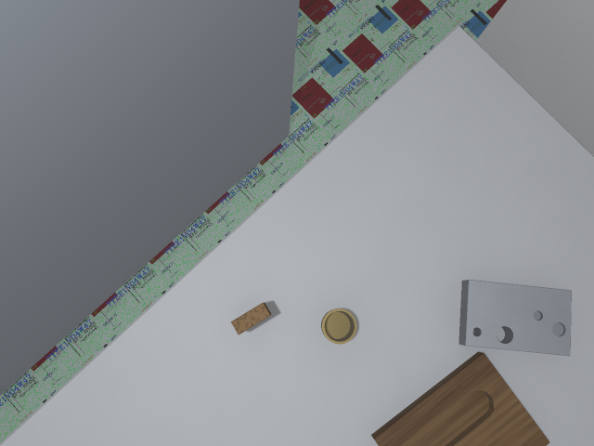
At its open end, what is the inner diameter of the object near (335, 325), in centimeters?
2.6
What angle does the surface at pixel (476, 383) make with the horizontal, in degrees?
0
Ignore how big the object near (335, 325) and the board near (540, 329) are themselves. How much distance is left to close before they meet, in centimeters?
10.1
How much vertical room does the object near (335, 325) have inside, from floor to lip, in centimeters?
2.0
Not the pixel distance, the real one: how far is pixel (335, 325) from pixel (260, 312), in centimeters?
9.0
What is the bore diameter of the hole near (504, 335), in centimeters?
1.6
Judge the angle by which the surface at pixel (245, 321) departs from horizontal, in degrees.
0
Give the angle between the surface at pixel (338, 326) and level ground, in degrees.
0
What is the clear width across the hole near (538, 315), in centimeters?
0.9
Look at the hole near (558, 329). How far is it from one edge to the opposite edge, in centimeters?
1.3
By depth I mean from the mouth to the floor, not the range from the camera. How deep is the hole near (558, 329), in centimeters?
0.4
